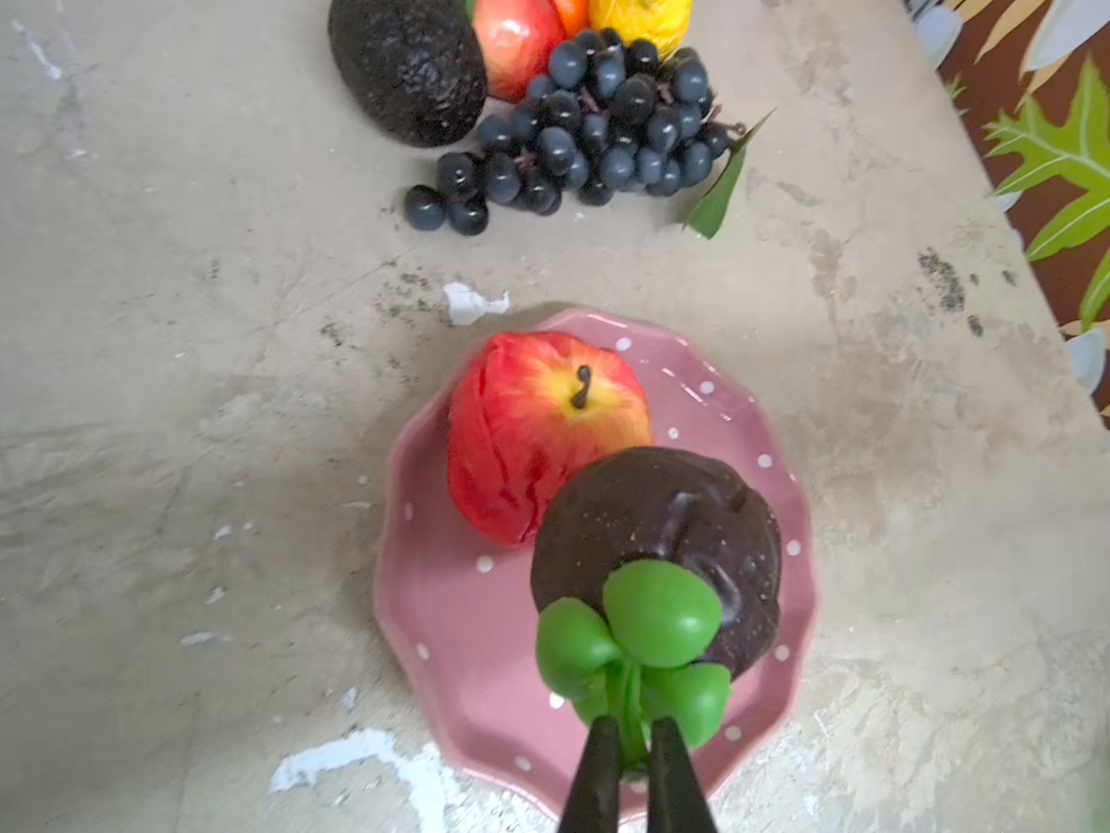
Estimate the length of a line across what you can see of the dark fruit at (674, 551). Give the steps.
Physical size ≈ 5.6 cm
Endpoints: (548, 507), (782, 589)
Size in pixels = √((782 − 548)² + (589 − 507)²) = 248 px
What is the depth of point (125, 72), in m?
0.207
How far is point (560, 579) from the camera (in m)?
0.111
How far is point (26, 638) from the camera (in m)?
0.152
